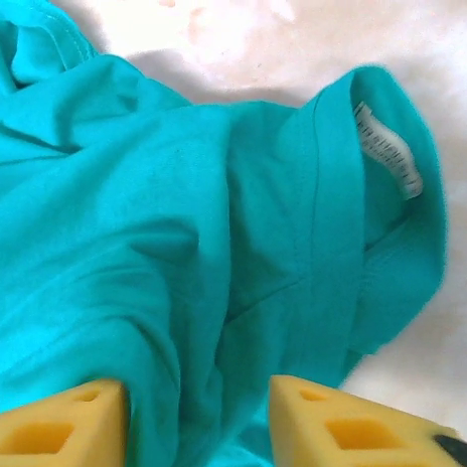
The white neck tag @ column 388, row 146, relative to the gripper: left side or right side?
right
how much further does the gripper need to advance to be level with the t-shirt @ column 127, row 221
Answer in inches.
2.4 in
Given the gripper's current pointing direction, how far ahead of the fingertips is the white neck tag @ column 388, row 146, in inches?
3.2 in
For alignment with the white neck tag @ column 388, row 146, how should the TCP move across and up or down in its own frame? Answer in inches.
2.8 in right and 1.6 in up
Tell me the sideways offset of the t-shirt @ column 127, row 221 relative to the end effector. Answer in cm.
2.5 cm left
